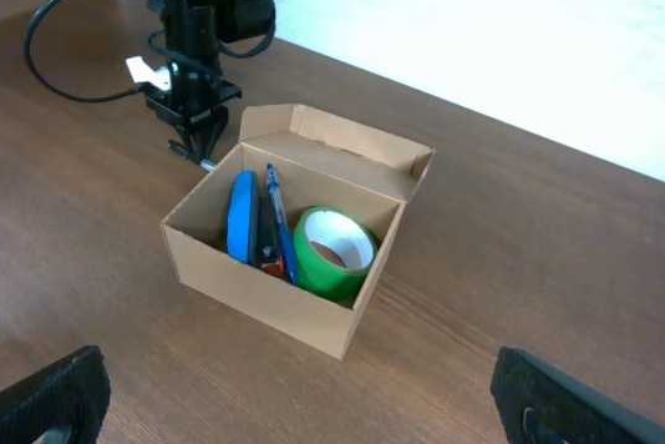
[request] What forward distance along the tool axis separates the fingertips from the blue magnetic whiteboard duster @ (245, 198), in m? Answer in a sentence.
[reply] Moving straight along its axis, the tool tip reaches the level of the blue magnetic whiteboard duster @ (245, 198) after 0.32 m.
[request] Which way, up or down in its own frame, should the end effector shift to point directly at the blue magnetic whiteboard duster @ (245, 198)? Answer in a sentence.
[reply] In the gripper's own frame, pointing straight at the blue magnetic whiteboard duster @ (245, 198) requires the gripper to move down.
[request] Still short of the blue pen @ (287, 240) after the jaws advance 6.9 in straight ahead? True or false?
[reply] True.
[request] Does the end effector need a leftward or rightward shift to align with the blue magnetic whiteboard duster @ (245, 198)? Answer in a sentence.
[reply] From the hand's current position, the blue magnetic whiteboard duster @ (245, 198) is to the left.
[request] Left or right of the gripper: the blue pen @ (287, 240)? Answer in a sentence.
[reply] Aligning the TCP with the blue pen @ (287, 240) requires a shift to the left.
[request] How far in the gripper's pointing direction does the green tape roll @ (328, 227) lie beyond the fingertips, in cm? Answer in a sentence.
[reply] Looking down the gripper's axis, the fingertips are behind the green tape roll @ (328, 227) by 32 cm.
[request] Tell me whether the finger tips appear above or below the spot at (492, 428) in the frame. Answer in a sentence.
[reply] The finger tips appear above the spot at (492, 428) in the frame.
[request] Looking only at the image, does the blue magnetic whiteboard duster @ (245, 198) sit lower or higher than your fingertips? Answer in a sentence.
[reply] The blue magnetic whiteboard duster @ (245, 198) is higher in the image.
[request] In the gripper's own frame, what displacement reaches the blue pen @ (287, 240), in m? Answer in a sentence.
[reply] The hand-frame displacement from the fingertips to the blue pen @ (287, 240) is 0.02 m to the left, 0.11 m down and 0.28 m forward.
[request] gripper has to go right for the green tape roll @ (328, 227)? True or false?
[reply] True.
